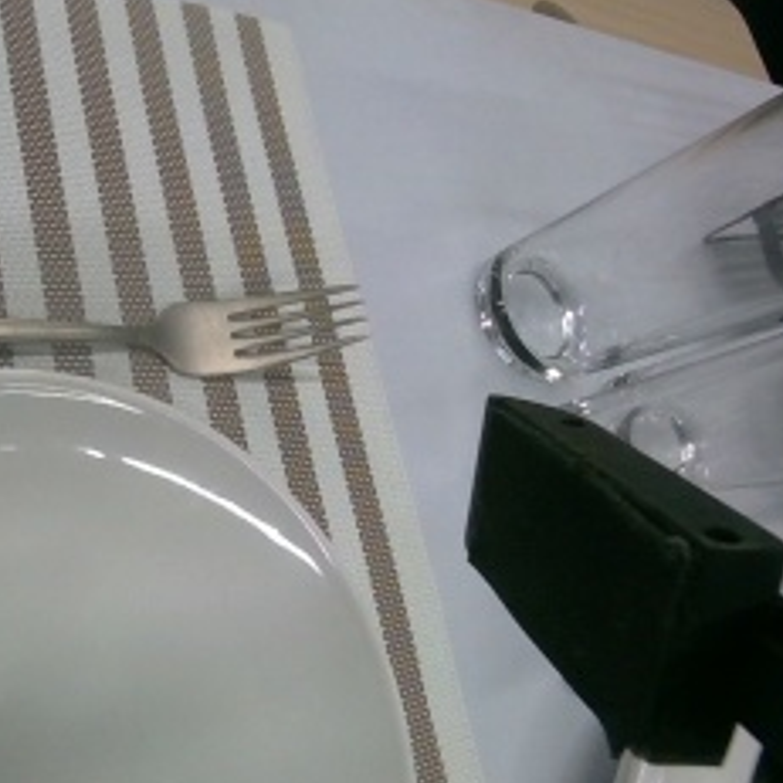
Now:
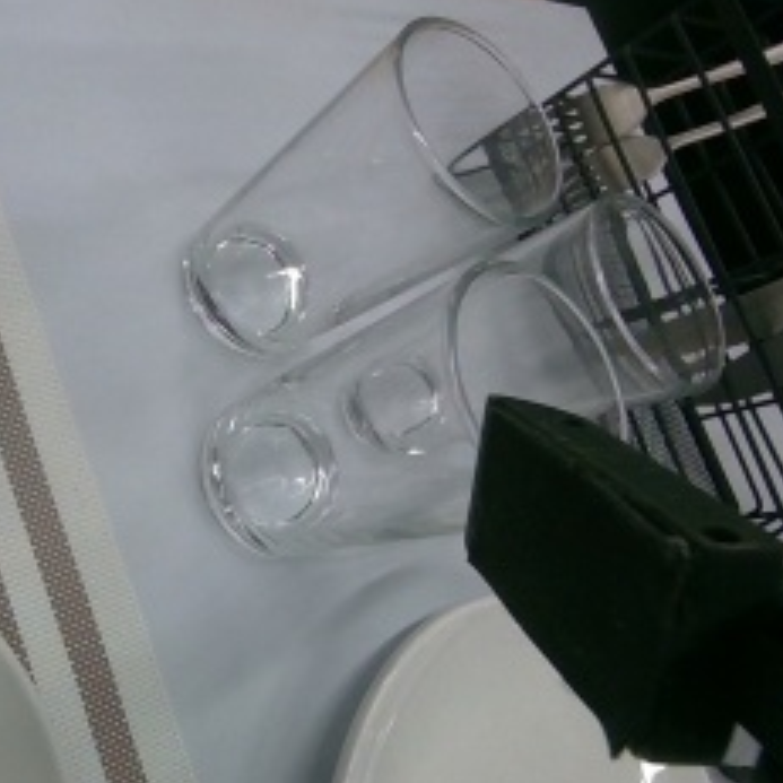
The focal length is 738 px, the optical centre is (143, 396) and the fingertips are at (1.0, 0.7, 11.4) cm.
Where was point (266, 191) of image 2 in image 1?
[562, 234]
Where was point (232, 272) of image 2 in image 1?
[520, 299]
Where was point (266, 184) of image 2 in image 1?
[565, 228]
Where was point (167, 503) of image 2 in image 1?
[458, 501]
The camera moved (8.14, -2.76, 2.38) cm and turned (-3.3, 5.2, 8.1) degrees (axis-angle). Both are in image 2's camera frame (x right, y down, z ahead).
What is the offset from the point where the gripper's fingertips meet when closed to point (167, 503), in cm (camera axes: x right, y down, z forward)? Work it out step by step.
Match in image 1: (458, 501)
Lens distortion: small
Corrected for the turn = (458, 501) rotated by (3.3, -5.2, -8.1) degrees = (389, 416)
Shift in x = 389 - 167 = 222 px
Pixels from centre = 389 - 143 = 246 px
Depth = (focal length * move right - pixels from centre * move ahead) / shift = (738 * 8.14 - 246 * 2.38) / 222 = (6007.32 - 585.48) / 222 = 5421.84 / 222 = 24.4 cm
Right of the camera = (x - centre x) * depth / focal length = (167 - 143) * 24.4 / 738 = 0.8 cm
Down from the camera = (y - centre y) * depth / focal length = (503 - 396) * 24.4 / 738 = 3.5 cm
Offset = (right, down, depth) - fingertips = (0.8, 3.5, 24.4) - (1.0, 0.7, 11.4) = (-0.2, 2.8, 13.0) cm
If I closed now, would that point be between the fingertips? no
